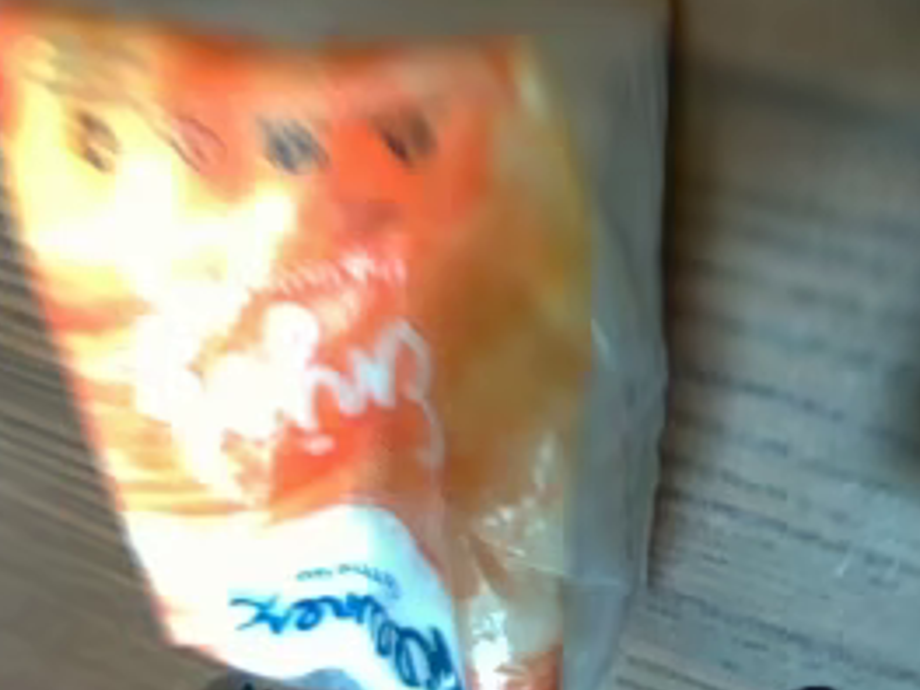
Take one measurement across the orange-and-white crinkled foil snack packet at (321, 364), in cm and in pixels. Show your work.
Real size ≈ 5.3 cm
Endpoints: (64, 362), (662, 368)
Size in pixels = sqrt((662 - 64)^2 + (368 - 362)^2) = 598 px
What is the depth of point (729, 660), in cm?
12.7
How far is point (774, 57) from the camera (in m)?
0.091
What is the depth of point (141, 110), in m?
0.084
